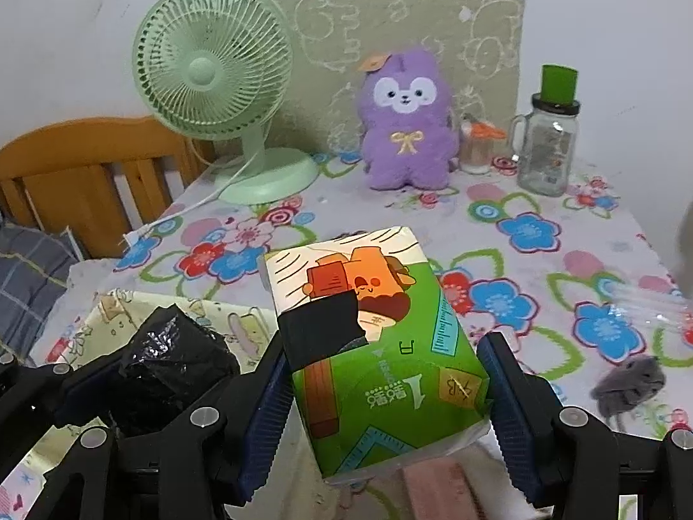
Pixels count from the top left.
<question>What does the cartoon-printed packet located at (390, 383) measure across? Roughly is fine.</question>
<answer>about 2 in</answer>
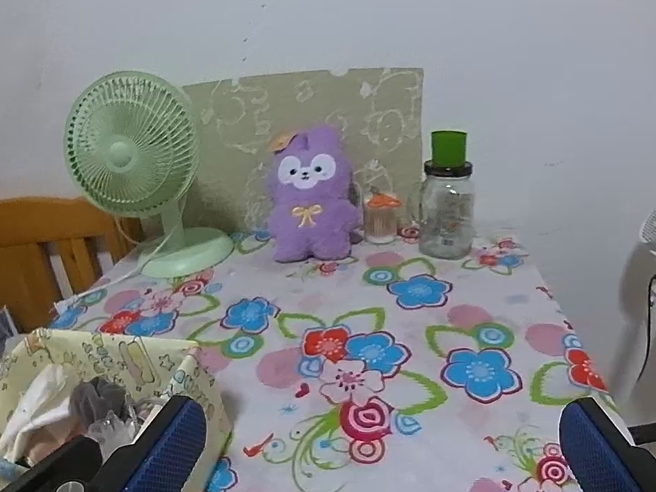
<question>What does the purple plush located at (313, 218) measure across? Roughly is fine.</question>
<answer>about 5 in</answer>
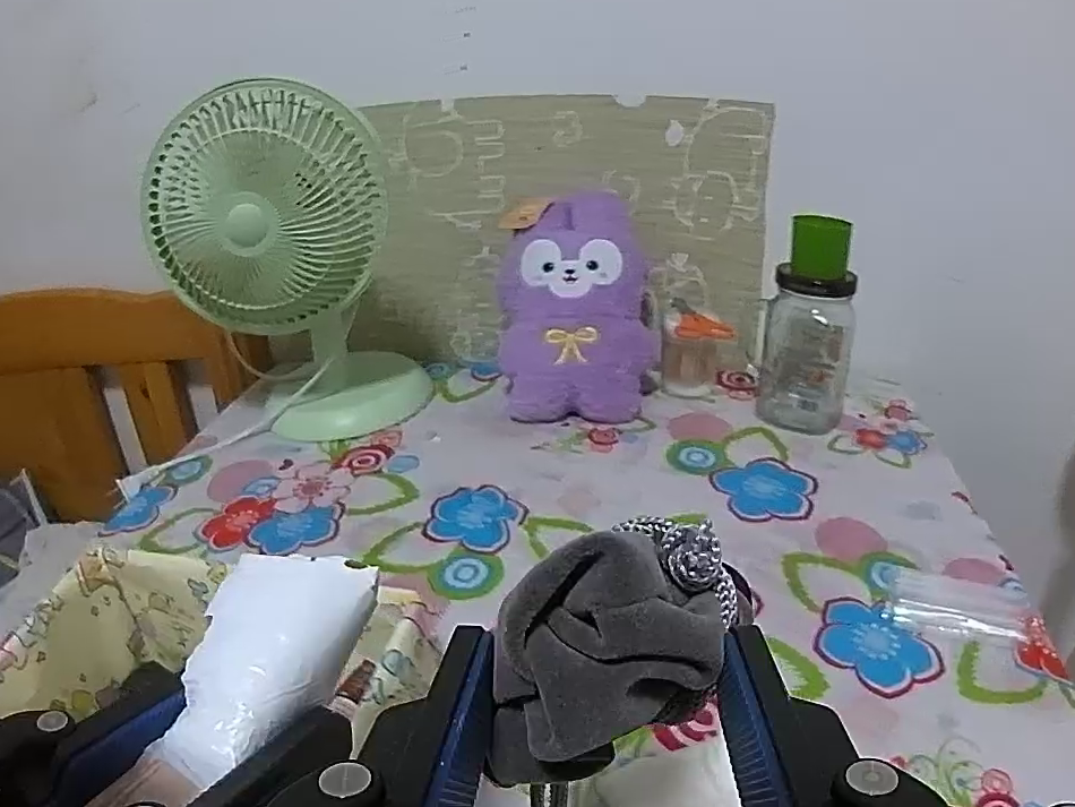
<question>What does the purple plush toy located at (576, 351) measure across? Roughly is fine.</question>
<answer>about 5 in</answer>
